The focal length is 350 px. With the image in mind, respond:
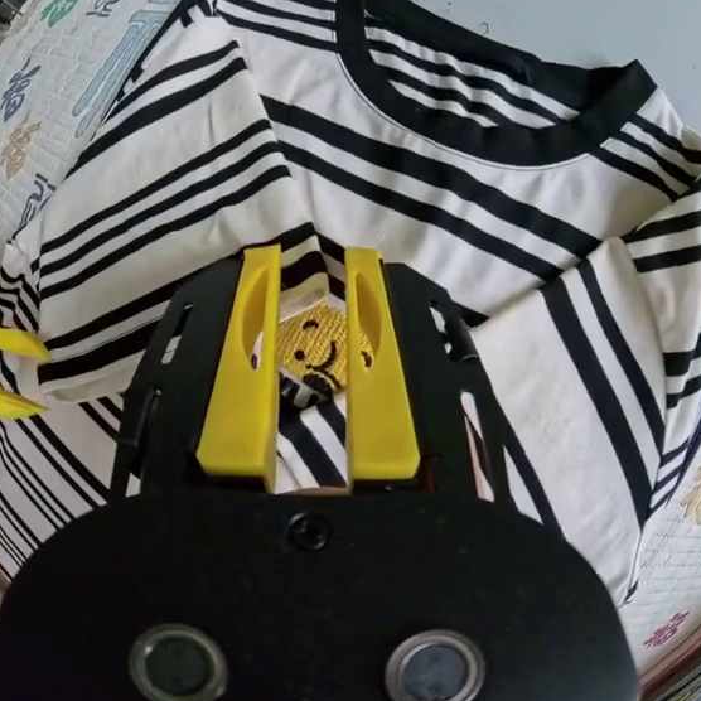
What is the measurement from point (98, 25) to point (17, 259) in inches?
12.65

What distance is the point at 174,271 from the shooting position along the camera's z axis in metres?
0.243

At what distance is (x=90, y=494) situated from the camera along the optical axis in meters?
0.288

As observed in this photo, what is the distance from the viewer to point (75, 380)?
0.867 feet

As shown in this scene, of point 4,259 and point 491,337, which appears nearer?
point 491,337

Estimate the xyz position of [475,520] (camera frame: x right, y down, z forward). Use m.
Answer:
(0.021, 0.029, 0.056)

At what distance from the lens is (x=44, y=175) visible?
26.8 cm

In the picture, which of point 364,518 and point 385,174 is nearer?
point 364,518

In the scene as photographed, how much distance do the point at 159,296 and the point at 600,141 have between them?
35.2 cm

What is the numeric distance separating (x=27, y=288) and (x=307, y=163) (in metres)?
0.330

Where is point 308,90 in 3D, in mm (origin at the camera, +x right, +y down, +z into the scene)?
(-28, -190, 213)

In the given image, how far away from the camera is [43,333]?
26.9 cm

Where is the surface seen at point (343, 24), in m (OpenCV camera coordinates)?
(0.002, -0.252, 0.200)

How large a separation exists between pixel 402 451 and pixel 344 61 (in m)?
0.269

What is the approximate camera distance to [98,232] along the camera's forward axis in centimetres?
24.9

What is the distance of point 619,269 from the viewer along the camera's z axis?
199 millimetres

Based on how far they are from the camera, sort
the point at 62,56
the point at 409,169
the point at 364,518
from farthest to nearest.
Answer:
the point at 62,56 → the point at 409,169 → the point at 364,518

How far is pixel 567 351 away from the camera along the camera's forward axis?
8.45 inches

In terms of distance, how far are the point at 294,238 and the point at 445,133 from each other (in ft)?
0.406

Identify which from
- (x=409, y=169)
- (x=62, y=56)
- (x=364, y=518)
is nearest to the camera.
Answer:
(x=364, y=518)

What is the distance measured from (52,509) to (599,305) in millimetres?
550

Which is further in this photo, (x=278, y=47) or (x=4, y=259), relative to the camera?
(x=4, y=259)

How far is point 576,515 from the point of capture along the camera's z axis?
9.00 inches
